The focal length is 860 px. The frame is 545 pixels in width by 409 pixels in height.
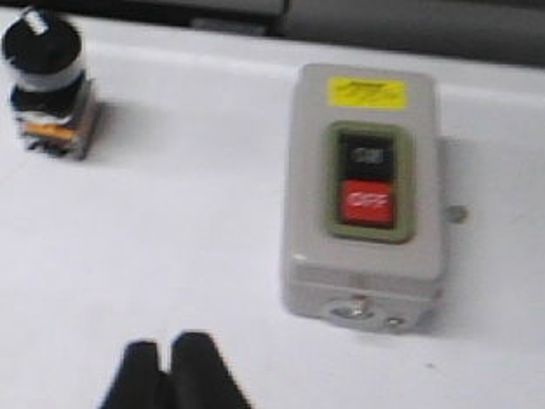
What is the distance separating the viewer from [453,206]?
39.7 cm

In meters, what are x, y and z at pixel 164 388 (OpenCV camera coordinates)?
(-0.012, 0.021, 0.096)

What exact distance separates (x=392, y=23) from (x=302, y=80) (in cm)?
9.4

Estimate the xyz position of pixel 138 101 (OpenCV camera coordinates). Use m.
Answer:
(-0.065, -0.050, 0.414)

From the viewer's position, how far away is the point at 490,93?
0.43 m

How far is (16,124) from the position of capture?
14.82 inches

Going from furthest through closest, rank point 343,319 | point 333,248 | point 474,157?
point 474,157 > point 343,319 > point 333,248

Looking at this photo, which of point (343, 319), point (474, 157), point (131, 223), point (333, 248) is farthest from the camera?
point (474, 157)

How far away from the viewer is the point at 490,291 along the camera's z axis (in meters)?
0.38

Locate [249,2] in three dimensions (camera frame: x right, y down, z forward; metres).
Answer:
(-0.011, -0.104, 0.440)

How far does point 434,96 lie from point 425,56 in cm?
8.9

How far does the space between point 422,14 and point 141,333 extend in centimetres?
20.8

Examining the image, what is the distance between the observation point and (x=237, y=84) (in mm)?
425

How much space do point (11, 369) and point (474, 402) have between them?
0.596 feet

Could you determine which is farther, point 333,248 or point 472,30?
point 472,30

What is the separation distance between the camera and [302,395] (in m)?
0.34

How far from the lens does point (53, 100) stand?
0.36m

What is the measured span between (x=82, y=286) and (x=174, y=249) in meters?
0.04

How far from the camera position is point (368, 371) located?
352 millimetres

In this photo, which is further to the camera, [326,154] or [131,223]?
[131,223]

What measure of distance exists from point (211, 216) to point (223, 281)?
0.107ft

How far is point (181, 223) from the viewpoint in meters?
0.38

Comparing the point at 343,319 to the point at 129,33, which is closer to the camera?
the point at 343,319
